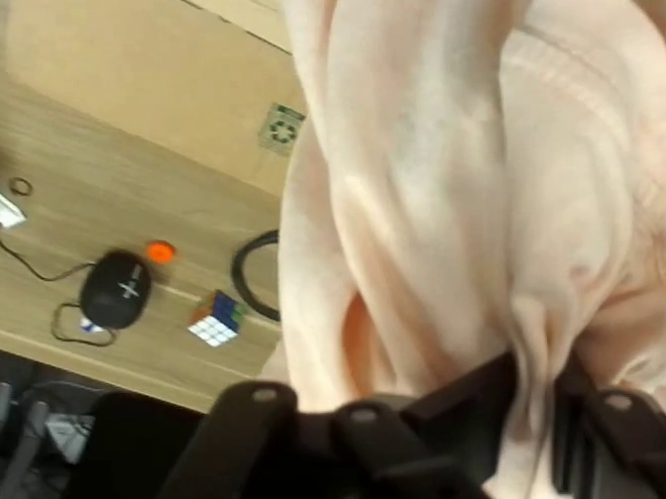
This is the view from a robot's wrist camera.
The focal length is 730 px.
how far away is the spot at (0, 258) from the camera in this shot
About 1.23 metres.
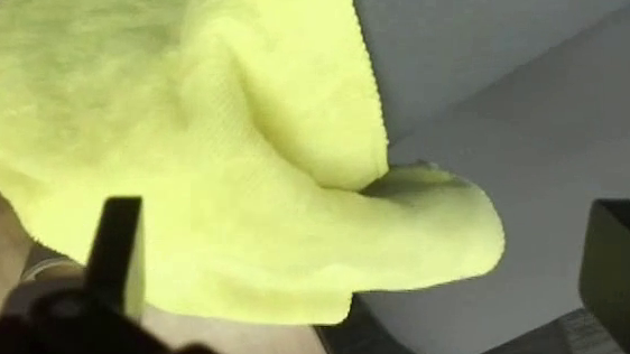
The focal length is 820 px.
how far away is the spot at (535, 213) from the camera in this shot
About 0.91 metres.
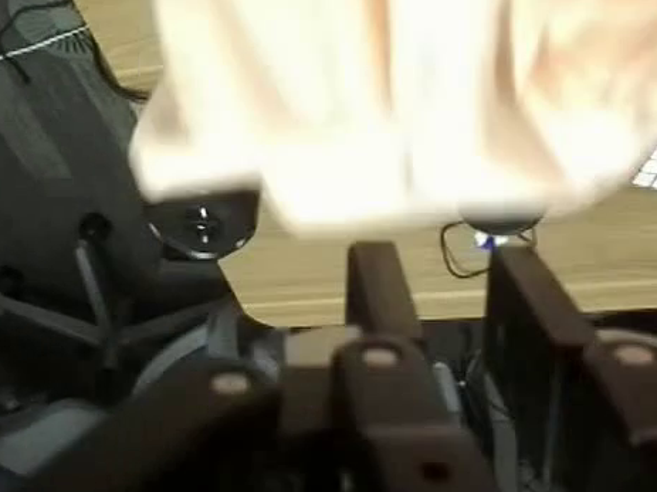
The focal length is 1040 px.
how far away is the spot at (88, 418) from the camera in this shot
About 2.45 metres.
